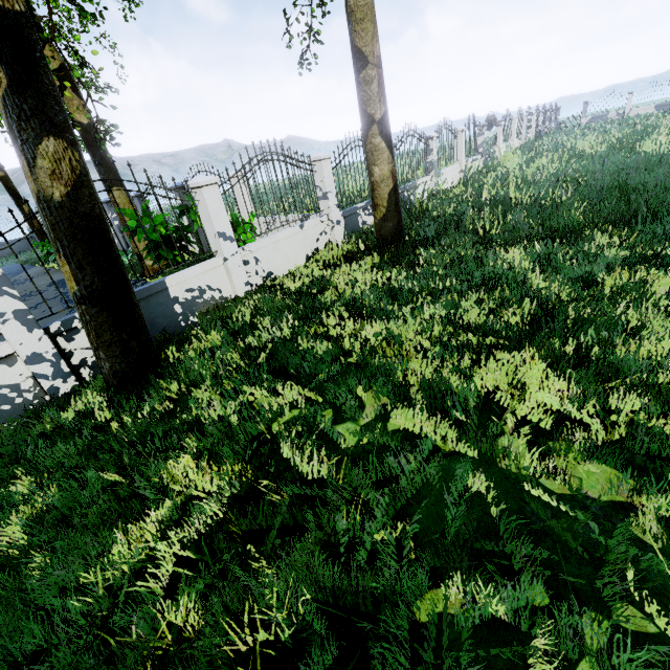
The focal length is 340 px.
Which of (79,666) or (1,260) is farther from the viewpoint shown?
(1,260)

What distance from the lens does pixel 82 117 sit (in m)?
9.66

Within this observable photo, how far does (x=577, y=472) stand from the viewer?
8.40 ft

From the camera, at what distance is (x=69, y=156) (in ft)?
11.1

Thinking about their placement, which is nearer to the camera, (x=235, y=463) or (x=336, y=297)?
(x=235, y=463)

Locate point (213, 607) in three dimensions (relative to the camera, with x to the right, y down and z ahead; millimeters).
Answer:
(-712, 1593, 1957)

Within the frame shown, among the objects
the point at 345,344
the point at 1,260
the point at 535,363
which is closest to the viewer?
the point at 535,363

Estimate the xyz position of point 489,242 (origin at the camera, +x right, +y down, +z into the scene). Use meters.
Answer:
(3.02, -1.81, 6.55)

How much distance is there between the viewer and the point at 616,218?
633 cm

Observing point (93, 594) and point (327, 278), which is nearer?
point (93, 594)

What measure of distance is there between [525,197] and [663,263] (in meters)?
5.77

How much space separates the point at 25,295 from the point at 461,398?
15.9 metres

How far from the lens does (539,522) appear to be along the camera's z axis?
2.31m

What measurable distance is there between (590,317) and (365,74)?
524 centimetres

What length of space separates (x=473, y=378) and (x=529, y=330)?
958 mm

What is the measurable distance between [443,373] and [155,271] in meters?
11.2

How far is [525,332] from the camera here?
12.6 feet

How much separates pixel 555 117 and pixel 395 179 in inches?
1481

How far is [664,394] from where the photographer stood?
8.61 feet

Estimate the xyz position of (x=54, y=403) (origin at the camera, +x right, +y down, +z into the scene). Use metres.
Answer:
(-3.53, 0.86, 4.22)

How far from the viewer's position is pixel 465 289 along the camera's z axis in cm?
511

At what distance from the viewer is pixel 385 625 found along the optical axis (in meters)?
1.70

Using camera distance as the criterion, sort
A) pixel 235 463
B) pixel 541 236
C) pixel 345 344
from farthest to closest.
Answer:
pixel 541 236
pixel 345 344
pixel 235 463
